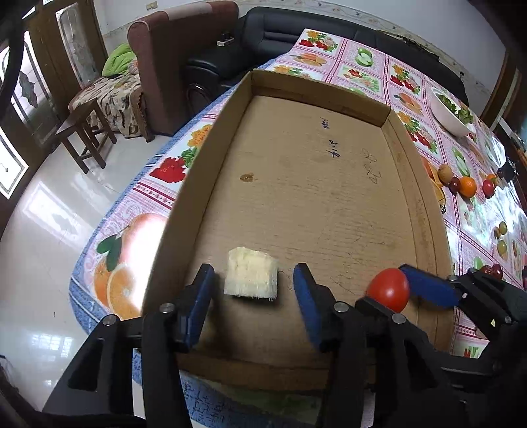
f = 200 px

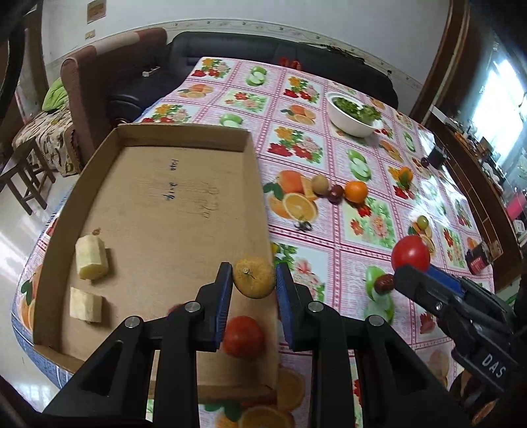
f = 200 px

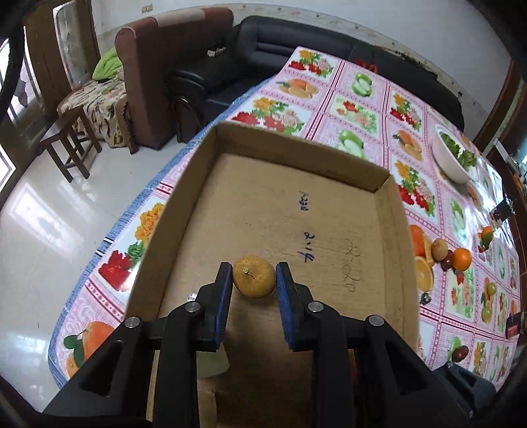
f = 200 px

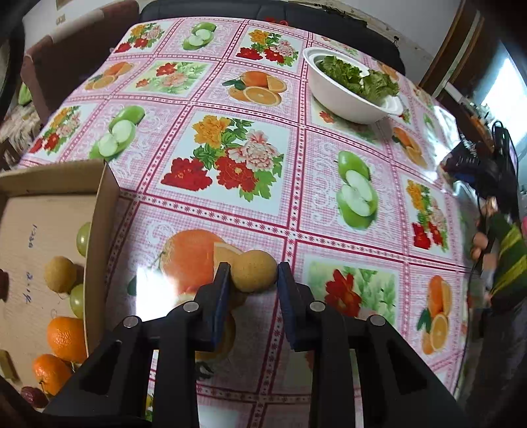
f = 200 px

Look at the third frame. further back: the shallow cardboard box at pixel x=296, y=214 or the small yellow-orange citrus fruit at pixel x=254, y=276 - the shallow cardboard box
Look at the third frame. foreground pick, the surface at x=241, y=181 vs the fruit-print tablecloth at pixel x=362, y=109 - the surface at x=241, y=181
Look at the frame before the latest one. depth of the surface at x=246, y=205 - 0.18 metres
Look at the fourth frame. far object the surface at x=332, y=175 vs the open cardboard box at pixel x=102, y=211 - the surface at x=332, y=175
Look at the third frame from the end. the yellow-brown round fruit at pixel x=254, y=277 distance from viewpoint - 0.11 metres
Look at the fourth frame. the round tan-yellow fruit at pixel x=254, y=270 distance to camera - 0.11 metres
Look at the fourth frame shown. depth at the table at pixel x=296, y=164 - 0.17 metres
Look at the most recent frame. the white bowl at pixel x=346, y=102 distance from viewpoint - 0.18 metres
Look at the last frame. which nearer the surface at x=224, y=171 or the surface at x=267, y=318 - the surface at x=267, y=318
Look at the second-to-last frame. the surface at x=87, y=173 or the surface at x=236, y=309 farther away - the surface at x=87, y=173
